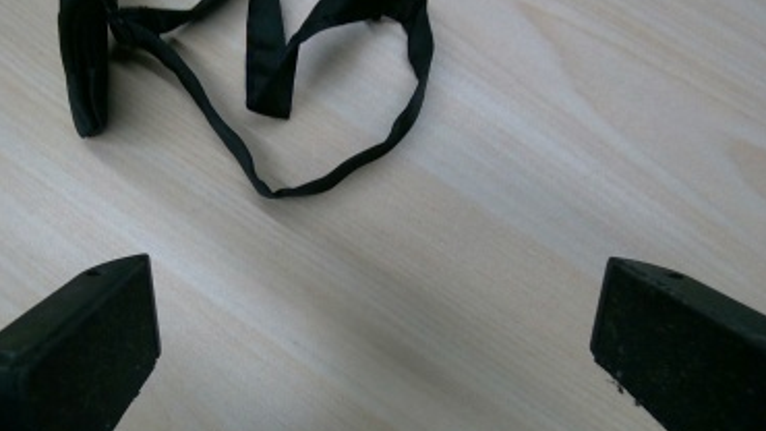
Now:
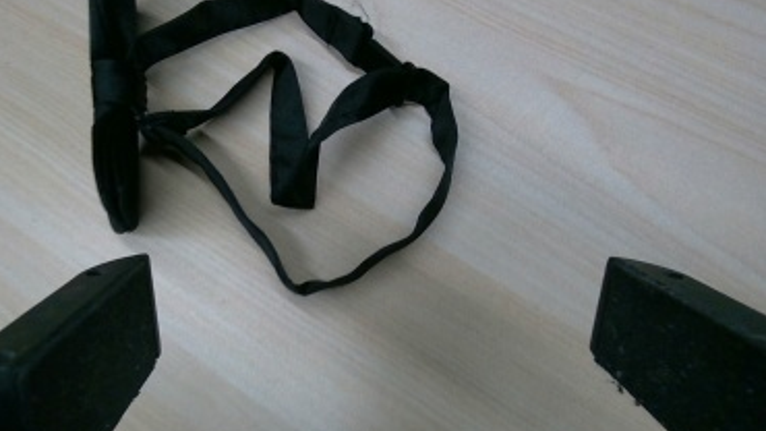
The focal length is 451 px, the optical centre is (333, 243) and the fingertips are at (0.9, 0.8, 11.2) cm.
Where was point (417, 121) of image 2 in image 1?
[393, 38]
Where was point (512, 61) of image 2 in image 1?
out of view
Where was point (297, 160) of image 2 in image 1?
[274, 69]
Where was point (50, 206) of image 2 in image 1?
[7, 109]
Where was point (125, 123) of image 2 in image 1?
[93, 16]
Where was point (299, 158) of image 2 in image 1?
[276, 67]
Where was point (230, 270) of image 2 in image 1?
[201, 179]
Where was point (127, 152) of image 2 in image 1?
[96, 46]
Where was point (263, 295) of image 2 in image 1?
[235, 204]
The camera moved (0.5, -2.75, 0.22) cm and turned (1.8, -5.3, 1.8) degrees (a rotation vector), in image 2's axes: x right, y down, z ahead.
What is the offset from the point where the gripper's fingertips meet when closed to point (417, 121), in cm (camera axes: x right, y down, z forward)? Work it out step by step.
In image 1: (393, 38)
Lens distortion: small
With the camera's turn undone = (393, 38) rotated by (-1.8, 5.3, -1.8) degrees = (429, 49)
Disparity in y = 49 − 121 = -72 px
Pixels from centre = 49 − 243 = -194 px
Depth = (focal length × move down − pixels from centre × move ahead) / disparity = (451 × (-2.75) − (-194) × 0.22) / (-72) = (-1240.25 − (-42.68)) / (-72) = -1197.57 / (-72) = 16.6 cm
Right of the camera = (x − centre x) × depth / focal length = (417 − 333) × 16.6 / 451 = 3.1 cm
Down from the camera = (y − centre y) × depth / focal length = (121 − 243) × 16.6 / 451 = -4.5 cm
From the fingertips = (right, down, depth) − fingertips = (3.1, -4.5, 16.6) − (0.9, 0.8, 11.2) = (2.2, -5.3, 5.4) cm
Between the fingers? no
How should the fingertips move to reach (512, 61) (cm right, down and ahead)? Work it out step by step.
In image 1: out of view, so can't triangulate
Estimated depth ≈ 16.1 cm
Right of the camera = (x − centre x) × depth / focal length = (512 − 333) × 16.1 / 451 = 6.4 cm
Down from the camera = (y − centre y) × depth / focal length = (61 − 243) × 16.1 / 451 = -6.5 cm
From the fingertips = (right, down, depth) − fingertips = (6.4, -6.5, 16.1) − (0.9, 0.8, 11.2) = (5.5, -7.3, 4.9) cm
Between the fingers? no
